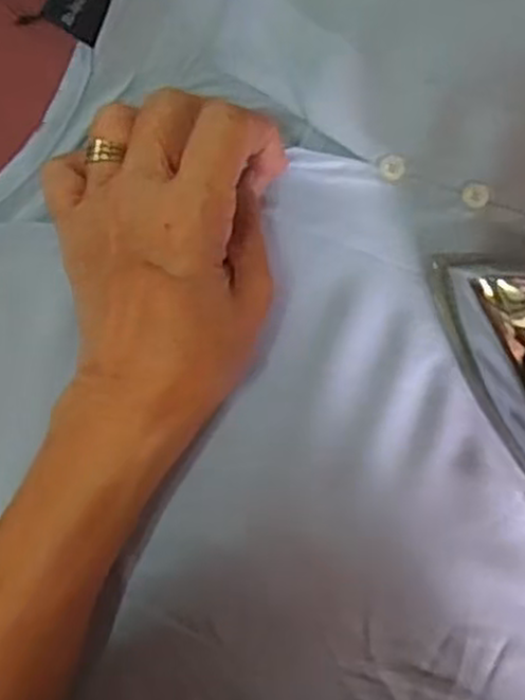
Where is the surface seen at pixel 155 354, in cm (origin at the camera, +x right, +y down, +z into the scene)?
(-3.8, 0.1, 28.4)

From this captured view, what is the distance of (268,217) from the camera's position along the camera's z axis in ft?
1.102

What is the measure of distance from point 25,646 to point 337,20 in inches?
10.54

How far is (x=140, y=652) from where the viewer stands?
0.353 m

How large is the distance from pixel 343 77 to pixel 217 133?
8.1 cm

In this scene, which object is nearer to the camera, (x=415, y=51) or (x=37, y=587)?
(x=37, y=587)

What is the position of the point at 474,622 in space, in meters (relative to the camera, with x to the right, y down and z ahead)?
(0.090, 0.114, 0.358)

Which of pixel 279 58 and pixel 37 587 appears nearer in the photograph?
pixel 37 587

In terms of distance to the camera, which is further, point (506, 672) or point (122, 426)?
point (506, 672)

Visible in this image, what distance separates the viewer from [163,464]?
298 mm

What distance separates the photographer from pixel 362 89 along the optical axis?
327 millimetres

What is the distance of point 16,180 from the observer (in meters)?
0.334

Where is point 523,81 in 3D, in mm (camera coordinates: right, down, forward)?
(107, -111, 328)

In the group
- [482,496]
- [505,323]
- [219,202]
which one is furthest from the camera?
[482,496]

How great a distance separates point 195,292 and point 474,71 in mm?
154

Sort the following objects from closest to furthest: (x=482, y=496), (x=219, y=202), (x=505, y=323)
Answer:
(x=219, y=202)
(x=505, y=323)
(x=482, y=496)

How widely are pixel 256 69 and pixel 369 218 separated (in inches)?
3.09

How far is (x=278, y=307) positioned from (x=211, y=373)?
2.34 inches

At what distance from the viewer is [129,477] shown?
0.948 feet

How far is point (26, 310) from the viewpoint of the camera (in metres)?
0.337

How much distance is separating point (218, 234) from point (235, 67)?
93mm

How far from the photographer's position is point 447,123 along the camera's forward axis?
330 millimetres

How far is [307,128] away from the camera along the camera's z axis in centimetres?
33.2
